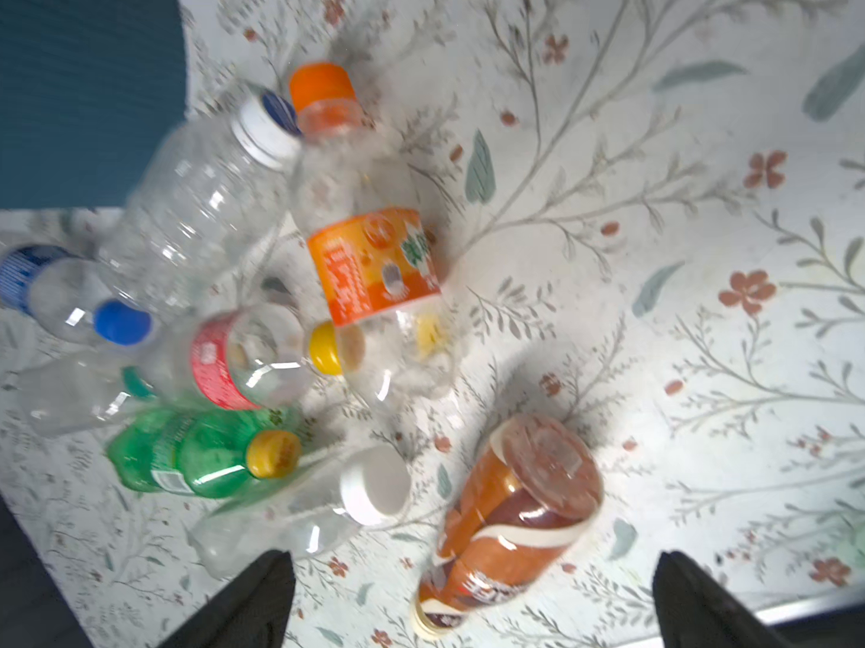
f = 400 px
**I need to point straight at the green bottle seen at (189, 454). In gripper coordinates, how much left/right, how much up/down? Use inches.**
left: 7.3 inches / down: 3.6 inches

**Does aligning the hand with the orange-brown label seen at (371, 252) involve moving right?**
no

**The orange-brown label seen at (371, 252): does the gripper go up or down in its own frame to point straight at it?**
up

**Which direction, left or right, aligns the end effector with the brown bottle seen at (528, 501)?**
right

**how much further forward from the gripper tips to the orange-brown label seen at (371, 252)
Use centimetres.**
11.6 centimetres

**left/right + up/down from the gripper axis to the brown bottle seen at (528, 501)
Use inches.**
right: 1.0 inches / down: 1.6 inches

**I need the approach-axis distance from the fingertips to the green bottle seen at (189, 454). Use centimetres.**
14.6 centimetres

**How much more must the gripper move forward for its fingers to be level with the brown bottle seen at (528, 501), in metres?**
0.059 metres

